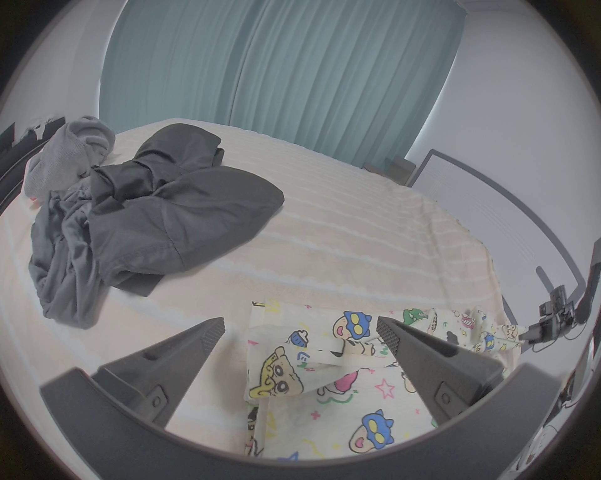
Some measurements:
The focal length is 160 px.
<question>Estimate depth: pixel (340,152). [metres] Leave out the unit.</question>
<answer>1.372</answer>
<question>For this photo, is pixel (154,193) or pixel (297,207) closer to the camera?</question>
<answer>pixel (154,193)</answer>
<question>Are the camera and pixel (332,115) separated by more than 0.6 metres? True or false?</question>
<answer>True</answer>
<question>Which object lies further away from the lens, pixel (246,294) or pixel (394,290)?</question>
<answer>pixel (394,290)</answer>
